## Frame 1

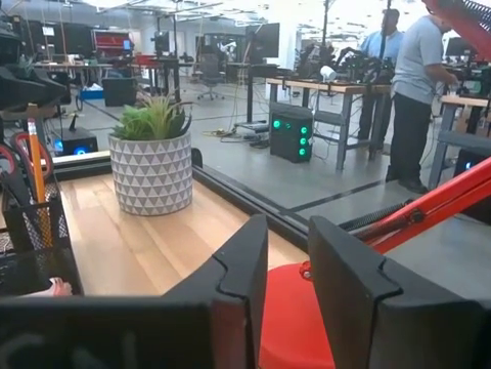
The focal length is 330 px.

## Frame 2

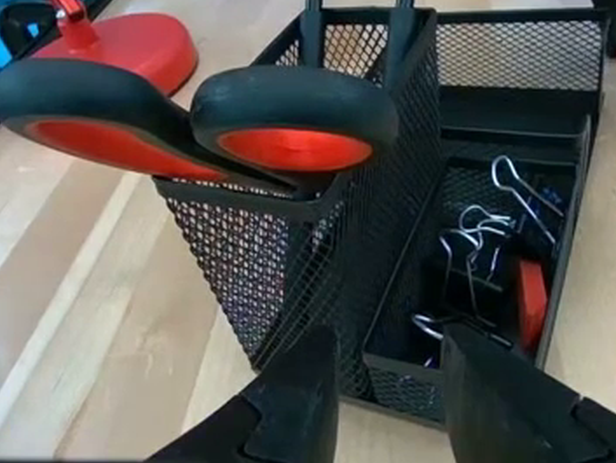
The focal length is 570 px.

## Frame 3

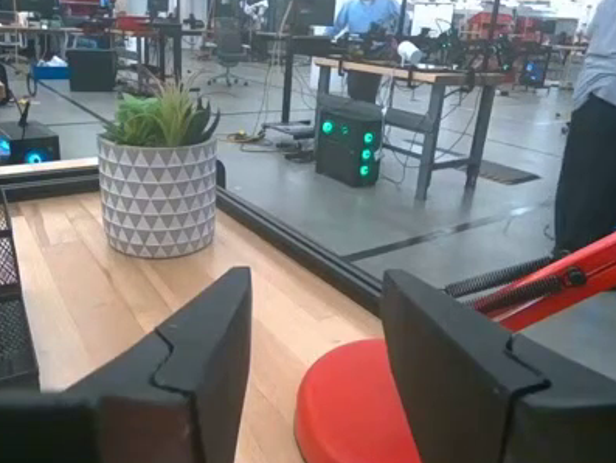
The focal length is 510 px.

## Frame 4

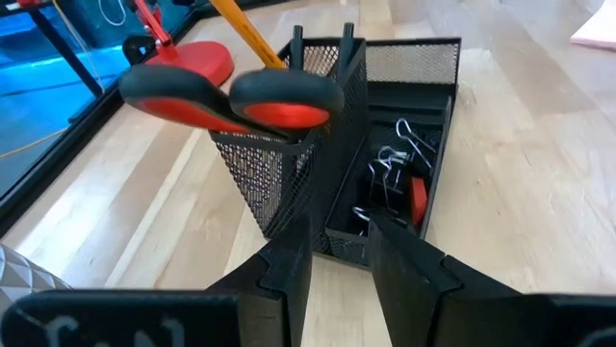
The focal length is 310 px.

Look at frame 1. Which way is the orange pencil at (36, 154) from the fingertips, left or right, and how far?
left 265 millimetres
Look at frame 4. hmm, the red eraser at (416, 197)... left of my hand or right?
right
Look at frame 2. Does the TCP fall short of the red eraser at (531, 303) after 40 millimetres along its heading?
yes
